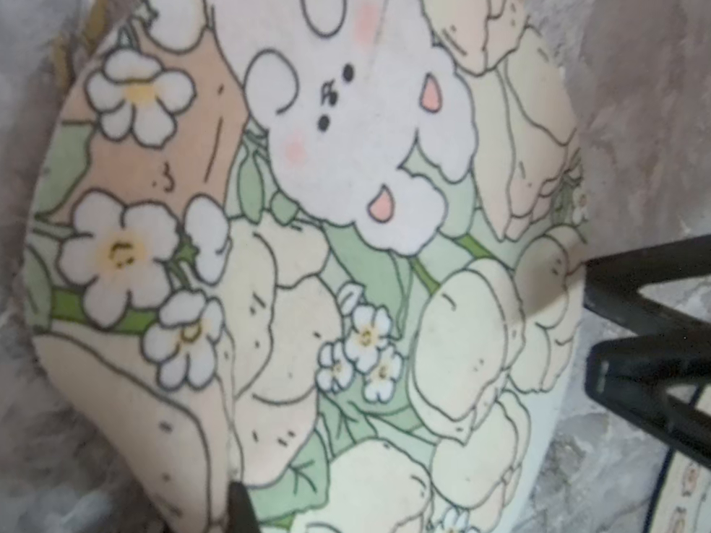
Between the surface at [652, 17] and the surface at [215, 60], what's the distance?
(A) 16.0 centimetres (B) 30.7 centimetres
A
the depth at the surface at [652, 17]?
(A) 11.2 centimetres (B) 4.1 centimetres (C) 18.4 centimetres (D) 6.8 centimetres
C
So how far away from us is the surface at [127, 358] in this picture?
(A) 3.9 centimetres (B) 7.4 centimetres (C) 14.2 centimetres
B
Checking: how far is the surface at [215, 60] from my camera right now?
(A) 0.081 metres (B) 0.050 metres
A
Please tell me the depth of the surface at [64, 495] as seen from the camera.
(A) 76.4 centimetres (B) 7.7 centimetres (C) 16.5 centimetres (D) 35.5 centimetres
B
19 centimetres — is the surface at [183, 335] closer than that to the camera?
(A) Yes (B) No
A
